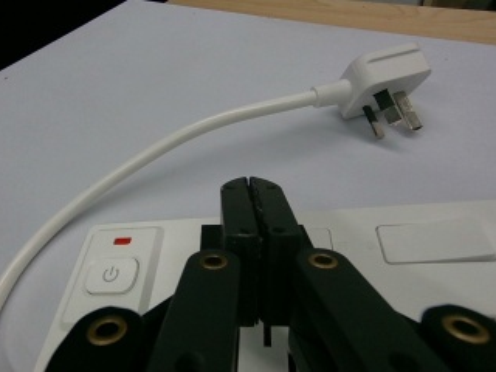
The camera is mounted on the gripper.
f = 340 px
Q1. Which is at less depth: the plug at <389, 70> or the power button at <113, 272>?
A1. the power button

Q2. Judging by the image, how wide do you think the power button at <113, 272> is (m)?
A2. approximately 0.012m

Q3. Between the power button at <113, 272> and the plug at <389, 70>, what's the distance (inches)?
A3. approximately 5.6in

